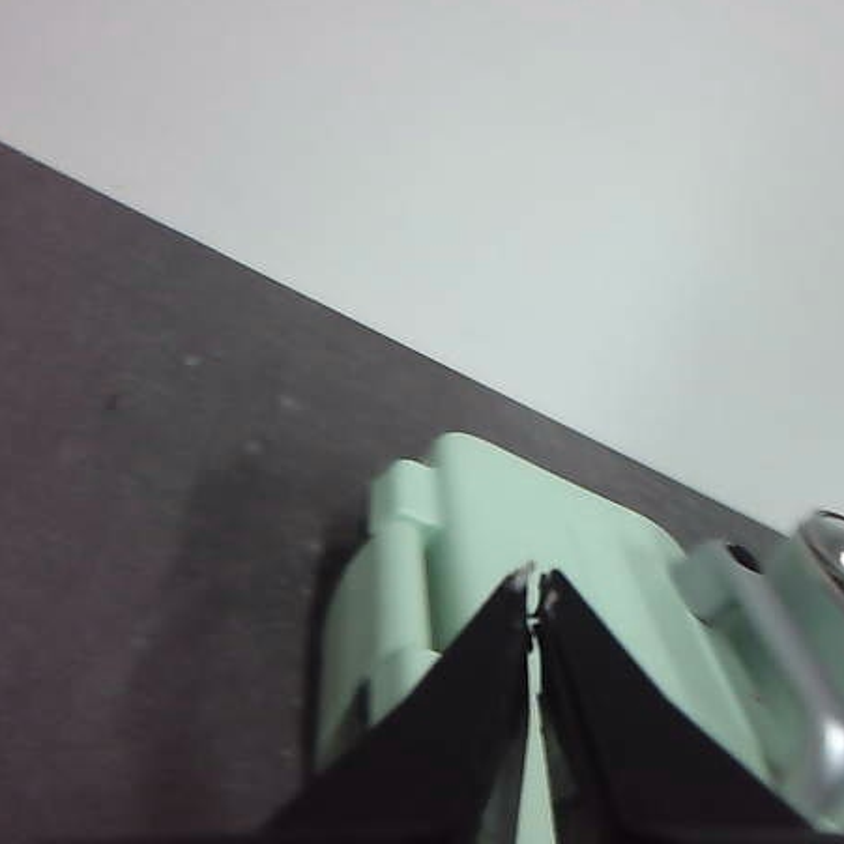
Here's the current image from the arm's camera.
Find the gripper displacement, left-right and up-down in the camera view, that aligns it with the mint-green steamer pot at (764, 665). Use inches. No need to be exact. Tell me briefly.
4in right and 7in down in the gripper frame.
What's the range from the camera to the mint-green steamer pot at (764, 665)? Use inches. No need to be exact. Tell me briefly.
Close to 14in.
